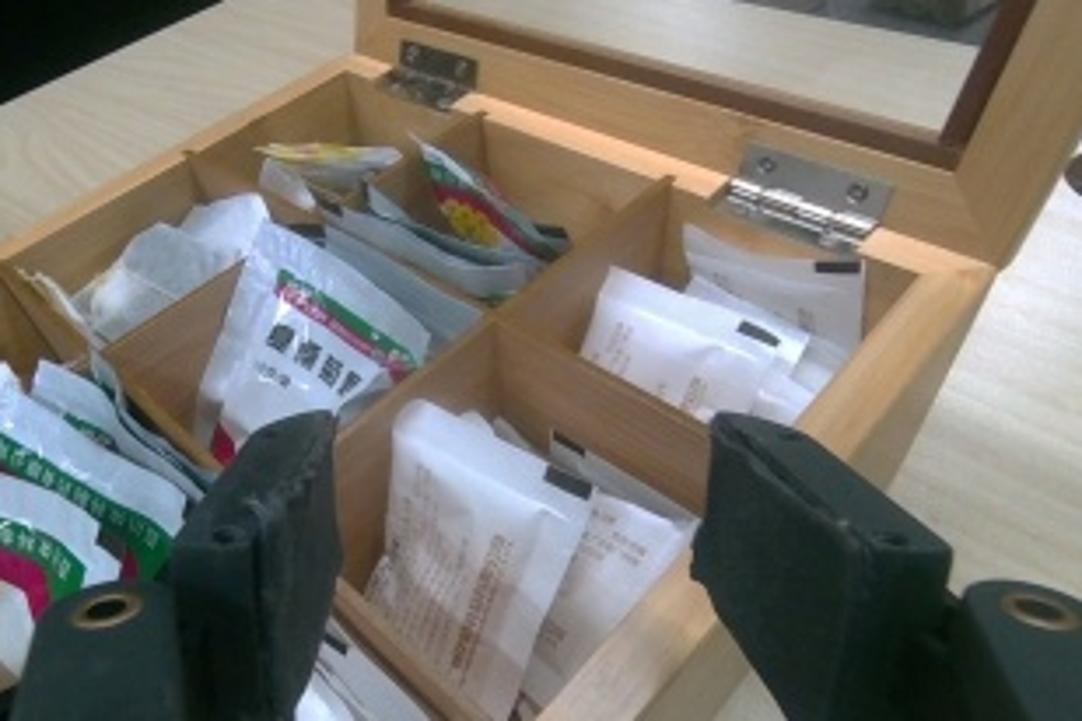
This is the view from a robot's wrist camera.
To get the hinge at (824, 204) over to the thin white packet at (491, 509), would it have to go right or left in the image? -> left
Horizontally, relative to the hinge, is the wooden box at (618, 141) left or right in the picture? -> left
Is the measured width of the hinge above 2 inches? -> no
Seen from the camera, does the wooden box at (618, 141) have to move closer or farther to get over to the thin white packet? -> closer
Take the thin white packet as the reference point: in the frame, is the wooden box at (618, 141) up or down from it? -> up
In the camera image, is the thin white packet up or down from the hinge? -> down
